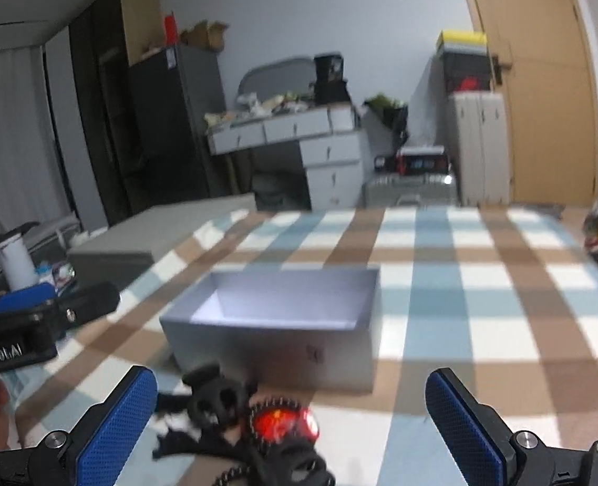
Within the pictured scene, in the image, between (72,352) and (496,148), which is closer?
(72,352)

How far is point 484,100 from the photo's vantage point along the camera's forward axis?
1.343 meters

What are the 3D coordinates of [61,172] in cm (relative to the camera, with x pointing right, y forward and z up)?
(-236.6, 257.4, 78.4)

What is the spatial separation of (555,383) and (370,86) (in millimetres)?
2159

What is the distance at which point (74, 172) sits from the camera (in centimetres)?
257.8

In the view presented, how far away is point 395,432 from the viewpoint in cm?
18.7

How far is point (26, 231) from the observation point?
1613 millimetres

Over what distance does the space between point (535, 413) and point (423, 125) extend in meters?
2.124

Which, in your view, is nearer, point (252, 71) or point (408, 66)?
point (408, 66)

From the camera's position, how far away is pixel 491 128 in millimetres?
1385

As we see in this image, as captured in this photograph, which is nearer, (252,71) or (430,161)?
(430,161)

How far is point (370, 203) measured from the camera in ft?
5.188

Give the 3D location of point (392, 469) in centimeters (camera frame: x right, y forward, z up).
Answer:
(6.0, 16.0, -14.0)

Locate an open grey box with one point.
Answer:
[285, 325]

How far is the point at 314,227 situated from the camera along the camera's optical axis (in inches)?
25.18

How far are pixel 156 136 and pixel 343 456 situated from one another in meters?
2.350

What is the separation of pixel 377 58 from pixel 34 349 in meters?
2.289

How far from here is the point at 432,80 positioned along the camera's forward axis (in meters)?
1.818
